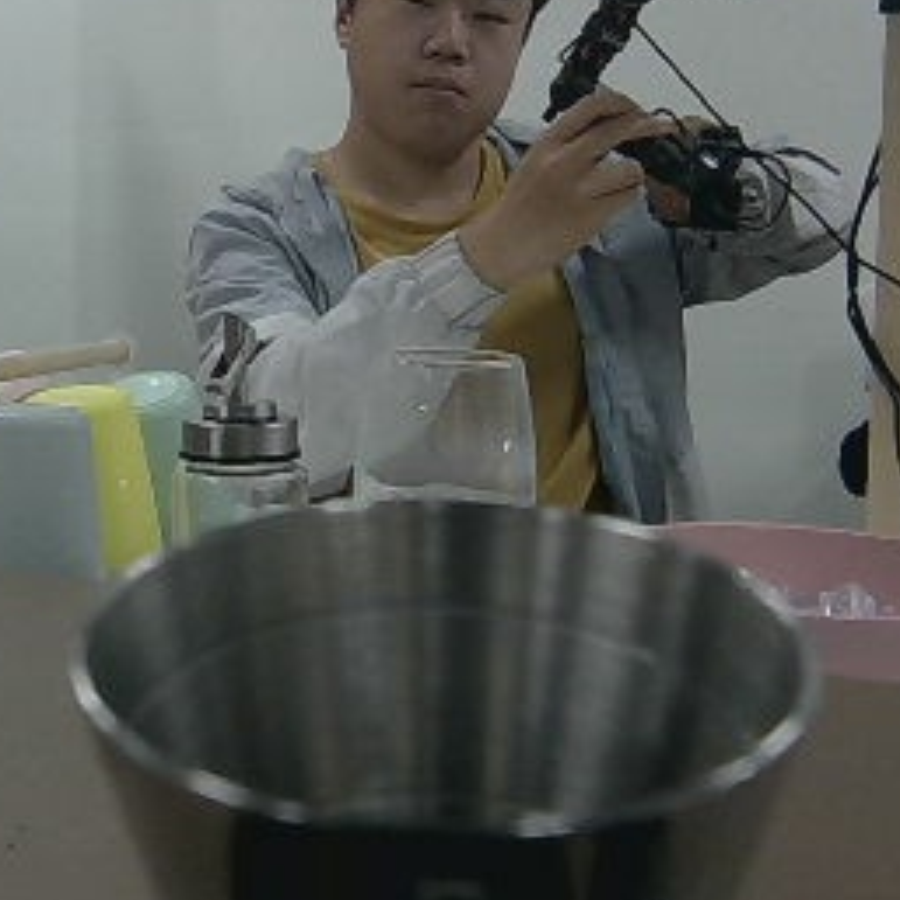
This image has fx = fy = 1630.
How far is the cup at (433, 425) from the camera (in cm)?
66.9
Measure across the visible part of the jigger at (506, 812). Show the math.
Real size: about 8.4 cm
Edges: (120, 812), (765, 812)
Size in the image = 765 - 120 = 645 px
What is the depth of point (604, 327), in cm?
141.0
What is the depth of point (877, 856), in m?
0.390
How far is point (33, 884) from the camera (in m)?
0.364
